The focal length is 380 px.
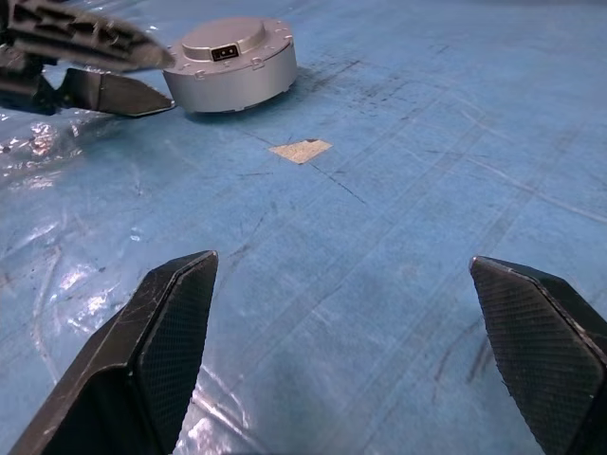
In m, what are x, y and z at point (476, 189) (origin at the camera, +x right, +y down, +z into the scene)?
(0.080, -0.018, 0.169)

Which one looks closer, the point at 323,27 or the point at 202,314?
the point at 202,314

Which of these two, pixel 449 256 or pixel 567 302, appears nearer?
pixel 567 302

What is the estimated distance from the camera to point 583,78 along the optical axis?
0.223 m

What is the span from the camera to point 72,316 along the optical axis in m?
0.151

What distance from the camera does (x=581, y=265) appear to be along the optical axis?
13.4 cm

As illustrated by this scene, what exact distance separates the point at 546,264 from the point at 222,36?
21.5 cm

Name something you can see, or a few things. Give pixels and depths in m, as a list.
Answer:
- lid (224, 38): 0.230 m

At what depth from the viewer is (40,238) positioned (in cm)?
19.0

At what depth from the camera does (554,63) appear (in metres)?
0.240

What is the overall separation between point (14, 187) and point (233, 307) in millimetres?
181

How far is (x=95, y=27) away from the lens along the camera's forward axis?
0.203 meters

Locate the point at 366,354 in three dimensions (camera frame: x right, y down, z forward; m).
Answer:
(0.022, 0.041, 0.122)

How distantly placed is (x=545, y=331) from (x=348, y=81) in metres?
0.229

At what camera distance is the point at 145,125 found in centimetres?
26.2

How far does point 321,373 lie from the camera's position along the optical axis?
0.119 m

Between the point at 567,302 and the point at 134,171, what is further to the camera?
the point at 134,171

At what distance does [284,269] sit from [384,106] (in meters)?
0.135
